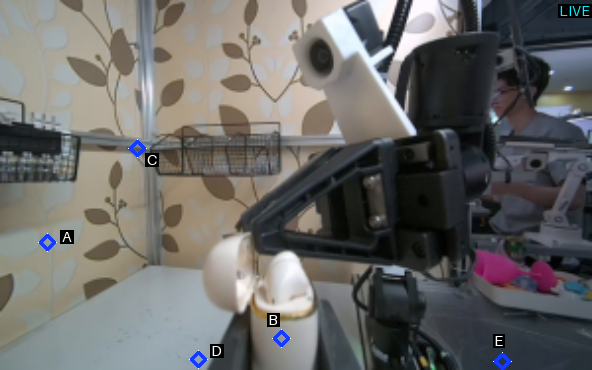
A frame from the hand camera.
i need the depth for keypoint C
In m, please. 0.791
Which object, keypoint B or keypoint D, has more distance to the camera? keypoint D
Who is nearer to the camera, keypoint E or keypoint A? keypoint E
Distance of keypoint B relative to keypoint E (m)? 0.580
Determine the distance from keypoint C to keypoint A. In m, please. 0.357
